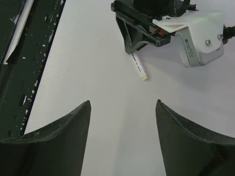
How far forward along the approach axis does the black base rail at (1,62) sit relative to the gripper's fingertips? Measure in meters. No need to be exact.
0.11 meters
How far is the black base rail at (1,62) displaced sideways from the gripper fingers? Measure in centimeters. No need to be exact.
20 centimeters left
